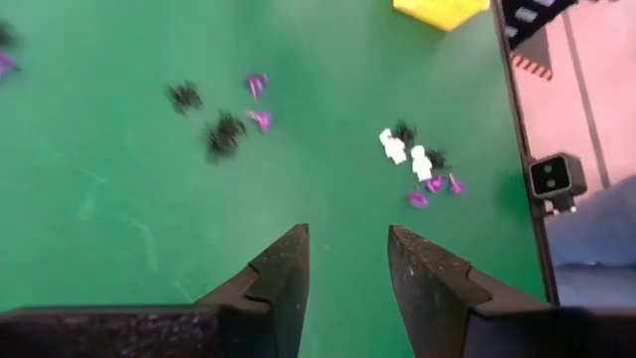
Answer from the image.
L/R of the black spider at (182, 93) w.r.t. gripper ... Left.
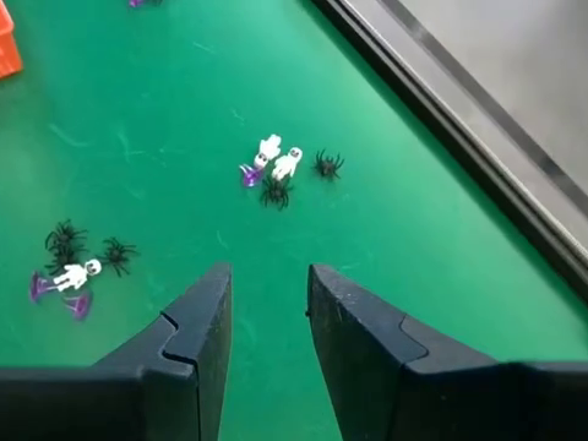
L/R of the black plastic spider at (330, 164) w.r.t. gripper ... Right.
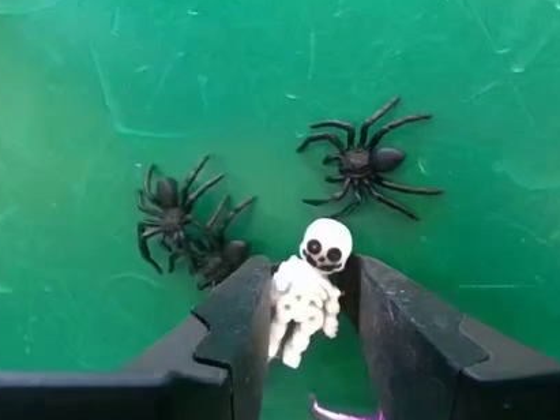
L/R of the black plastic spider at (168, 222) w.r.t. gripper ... Left.
